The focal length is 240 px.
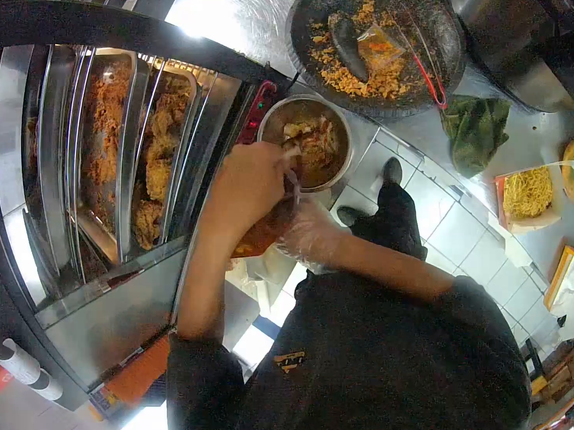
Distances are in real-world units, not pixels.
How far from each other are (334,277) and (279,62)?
461 mm

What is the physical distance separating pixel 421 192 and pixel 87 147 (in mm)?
1383

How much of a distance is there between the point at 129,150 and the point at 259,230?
0.765 feet

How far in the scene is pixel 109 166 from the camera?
34.8 cm

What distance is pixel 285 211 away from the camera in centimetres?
30.4

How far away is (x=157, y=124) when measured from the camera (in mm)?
340

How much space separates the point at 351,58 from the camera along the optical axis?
0.352 meters

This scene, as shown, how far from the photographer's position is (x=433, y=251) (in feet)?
3.966

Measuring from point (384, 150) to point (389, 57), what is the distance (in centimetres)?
88.8

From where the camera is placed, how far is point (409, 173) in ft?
3.762

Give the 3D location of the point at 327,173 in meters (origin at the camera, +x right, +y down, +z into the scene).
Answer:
(0.081, -0.082, 0.471)

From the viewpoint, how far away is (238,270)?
648 millimetres

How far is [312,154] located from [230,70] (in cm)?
22.5

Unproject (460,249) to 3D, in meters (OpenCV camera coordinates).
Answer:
(1.037, 0.200, 1.145)

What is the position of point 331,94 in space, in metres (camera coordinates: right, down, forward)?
(0.081, -0.213, 0.384)

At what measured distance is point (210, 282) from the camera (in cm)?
25.5

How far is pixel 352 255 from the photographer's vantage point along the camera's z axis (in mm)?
318
